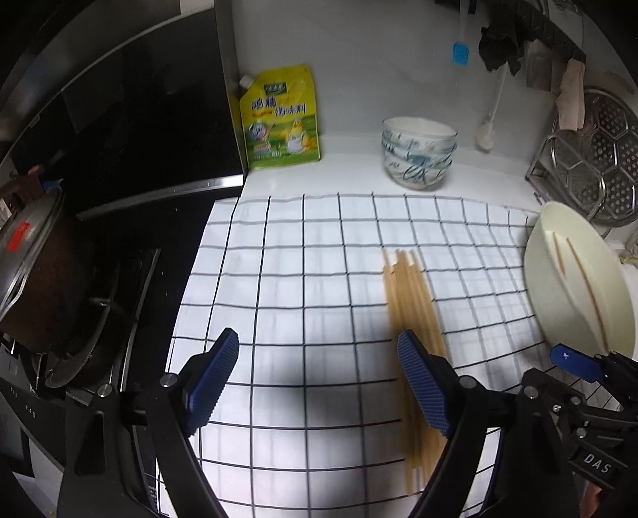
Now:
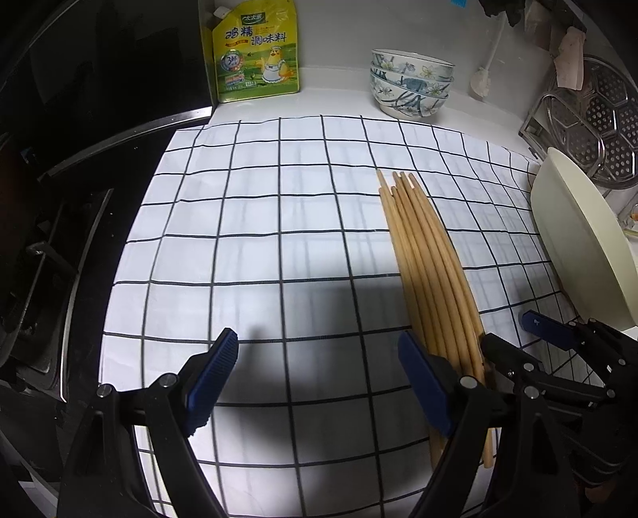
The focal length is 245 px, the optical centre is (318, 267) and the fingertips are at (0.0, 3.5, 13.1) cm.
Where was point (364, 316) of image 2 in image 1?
[362, 370]
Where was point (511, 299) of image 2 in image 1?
[488, 354]
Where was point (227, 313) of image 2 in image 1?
[265, 366]
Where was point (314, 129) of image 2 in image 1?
[332, 209]
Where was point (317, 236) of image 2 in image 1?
[331, 311]
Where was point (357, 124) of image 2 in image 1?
[368, 202]
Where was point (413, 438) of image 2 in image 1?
[393, 458]
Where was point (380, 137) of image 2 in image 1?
[387, 214]
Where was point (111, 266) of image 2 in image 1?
[168, 321]
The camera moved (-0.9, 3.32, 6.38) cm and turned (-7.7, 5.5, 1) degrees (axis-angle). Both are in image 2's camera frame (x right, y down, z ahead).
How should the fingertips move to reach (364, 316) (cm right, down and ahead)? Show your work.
In image 1: (362, 370)
Lens distortion: too large to triangulate
Estimated depth ≈ 15.2 cm
Right of the camera ≈ 2.9 cm
Down from the camera ≈ 3.2 cm
Offset = (right, down, depth) - fingertips = (2.9, 3.2, 15.2) - (0.0, 3.5, 13.1) = (2.9, -0.3, 2.1) cm
Is that point where the fingertips would close? no
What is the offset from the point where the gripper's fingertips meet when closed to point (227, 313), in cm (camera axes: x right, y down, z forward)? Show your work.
In image 1: (265, 366)
Lens distortion: too large to triangulate
Estimated depth ≈ 14.5 cm
Right of the camera ≈ -5.8 cm
Down from the camera ≈ 2.9 cm
Offset = (right, down, depth) - fingertips = (-5.8, 2.9, 14.5) - (0.0, 3.5, 13.1) = (-5.8, -0.6, 1.4) cm
Is that point where the fingertips would close? no
